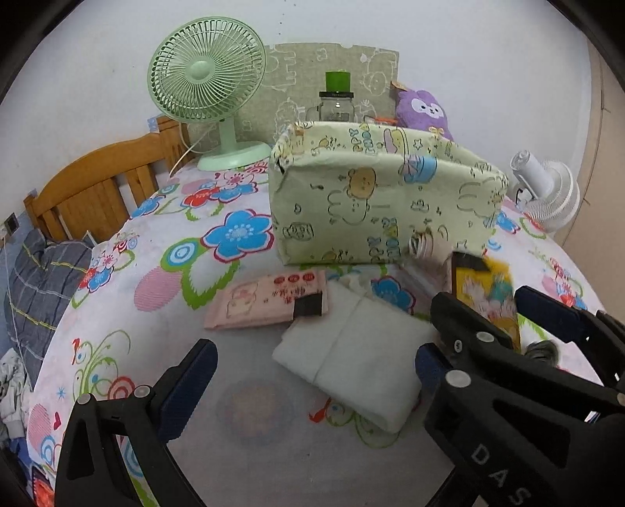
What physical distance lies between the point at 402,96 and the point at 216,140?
49.5 cm

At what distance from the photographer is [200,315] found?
0.171m

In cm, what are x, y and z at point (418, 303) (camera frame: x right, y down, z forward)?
(8.1, 2.4, 17.6)

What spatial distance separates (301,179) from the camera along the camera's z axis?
5.78 inches

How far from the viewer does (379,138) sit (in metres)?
0.256

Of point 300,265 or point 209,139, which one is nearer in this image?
point 300,265

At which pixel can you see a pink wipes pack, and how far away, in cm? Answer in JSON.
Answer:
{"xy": [270, 300], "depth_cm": 15.9}

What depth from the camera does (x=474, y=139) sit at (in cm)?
55.6

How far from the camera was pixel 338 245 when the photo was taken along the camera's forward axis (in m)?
0.189

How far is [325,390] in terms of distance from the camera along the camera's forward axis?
0.388ft

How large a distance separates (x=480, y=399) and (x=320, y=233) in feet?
0.503

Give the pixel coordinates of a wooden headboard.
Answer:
(93, 187)

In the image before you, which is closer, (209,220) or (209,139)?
(209,220)

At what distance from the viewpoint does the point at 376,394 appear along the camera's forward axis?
0.109 metres

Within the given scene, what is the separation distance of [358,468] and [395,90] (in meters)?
0.712

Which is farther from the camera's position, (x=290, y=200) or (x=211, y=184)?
(x=211, y=184)

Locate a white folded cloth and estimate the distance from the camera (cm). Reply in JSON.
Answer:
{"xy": [351, 358], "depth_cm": 12.4}

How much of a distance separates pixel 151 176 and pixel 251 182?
443 millimetres

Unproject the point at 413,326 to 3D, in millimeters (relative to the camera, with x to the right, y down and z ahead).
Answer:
(59, 33, 134)

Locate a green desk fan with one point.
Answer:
(206, 78)

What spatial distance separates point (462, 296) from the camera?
0.122m
